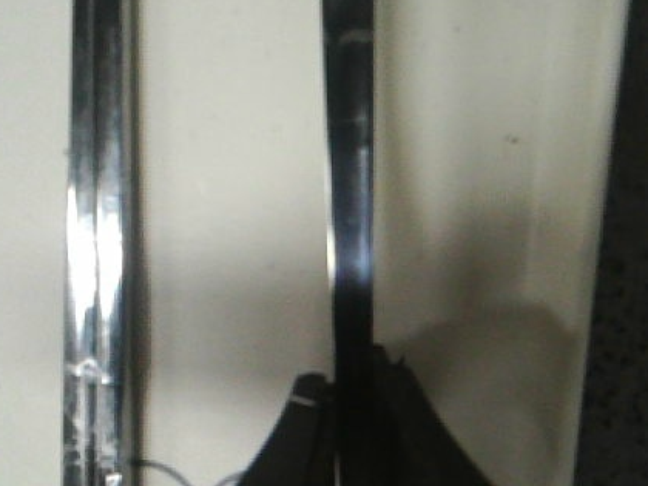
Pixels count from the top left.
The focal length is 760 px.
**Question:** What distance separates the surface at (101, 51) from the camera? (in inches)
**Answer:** About 4.9 inches

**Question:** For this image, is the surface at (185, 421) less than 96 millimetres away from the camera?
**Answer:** No

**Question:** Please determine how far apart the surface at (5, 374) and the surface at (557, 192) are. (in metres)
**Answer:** About 0.103 metres

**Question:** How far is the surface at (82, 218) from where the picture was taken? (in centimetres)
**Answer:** About 13.3 centimetres

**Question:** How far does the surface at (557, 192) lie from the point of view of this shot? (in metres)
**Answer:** About 0.115 metres

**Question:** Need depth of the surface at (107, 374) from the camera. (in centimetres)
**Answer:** About 13.9 centimetres

